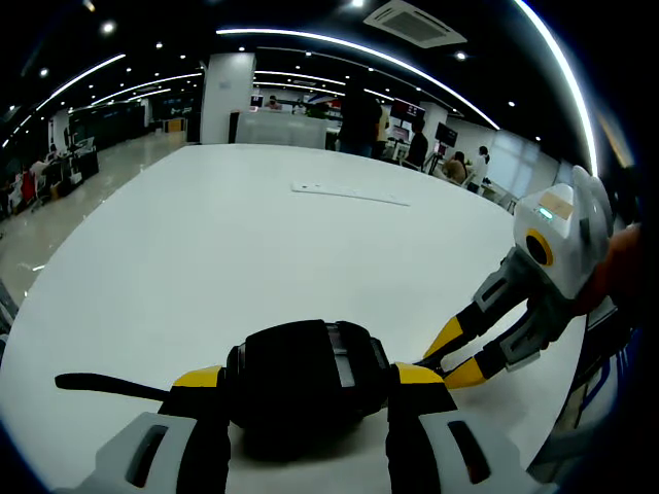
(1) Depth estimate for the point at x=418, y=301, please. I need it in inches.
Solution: 9.2 inches
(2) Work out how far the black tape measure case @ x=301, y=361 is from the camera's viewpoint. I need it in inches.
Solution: 3.1 inches
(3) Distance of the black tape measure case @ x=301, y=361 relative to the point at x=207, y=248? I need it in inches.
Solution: 8.6 inches
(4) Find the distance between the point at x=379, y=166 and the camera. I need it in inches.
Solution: 30.6 inches
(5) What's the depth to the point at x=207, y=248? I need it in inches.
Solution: 9.6 inches
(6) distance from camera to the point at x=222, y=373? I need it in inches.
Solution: 3.4 inches
